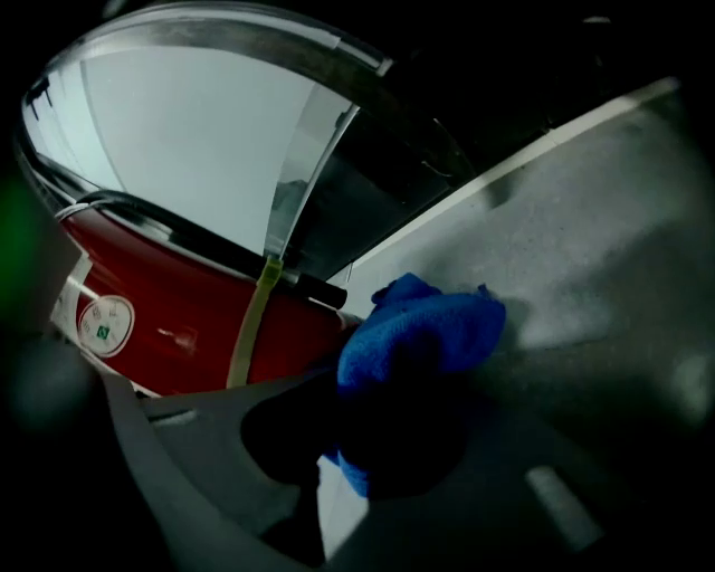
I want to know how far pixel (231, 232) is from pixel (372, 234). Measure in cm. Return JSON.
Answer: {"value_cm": 40.5}
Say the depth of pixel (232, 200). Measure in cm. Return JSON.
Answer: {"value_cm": 29.5}
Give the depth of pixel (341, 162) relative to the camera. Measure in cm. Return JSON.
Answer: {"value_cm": 19.0}
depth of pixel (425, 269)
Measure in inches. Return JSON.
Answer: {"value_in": 8.0}
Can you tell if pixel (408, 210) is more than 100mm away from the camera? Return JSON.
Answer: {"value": true}
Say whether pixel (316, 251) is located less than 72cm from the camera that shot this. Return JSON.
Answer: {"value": true}
